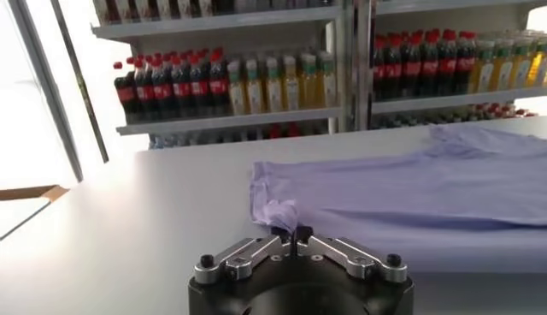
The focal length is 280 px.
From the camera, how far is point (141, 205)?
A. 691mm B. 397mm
B. 397mm
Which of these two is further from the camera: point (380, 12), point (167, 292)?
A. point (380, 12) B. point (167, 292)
A. point (380, 12)
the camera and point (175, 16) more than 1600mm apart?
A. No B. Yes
A. No
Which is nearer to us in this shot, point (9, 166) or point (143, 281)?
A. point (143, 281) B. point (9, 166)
A. point (143, 281)
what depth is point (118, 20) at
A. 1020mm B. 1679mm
A. 1020mm
